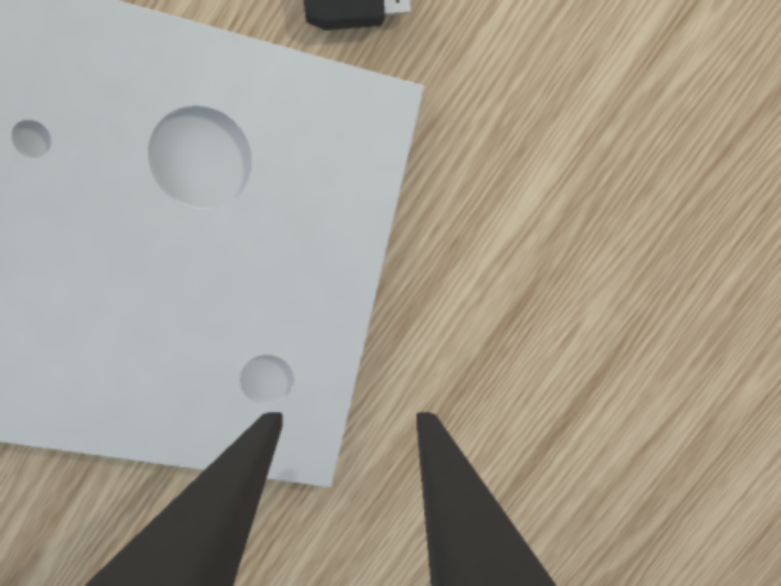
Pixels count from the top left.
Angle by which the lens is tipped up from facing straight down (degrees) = 14°
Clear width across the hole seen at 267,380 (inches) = 0.8 inches
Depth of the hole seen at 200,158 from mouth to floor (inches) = 0.2 inches
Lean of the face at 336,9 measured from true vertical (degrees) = 90°
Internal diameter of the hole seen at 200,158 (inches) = 1.3 inches
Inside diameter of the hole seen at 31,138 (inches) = 0.5 inches
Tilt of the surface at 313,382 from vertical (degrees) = 90°
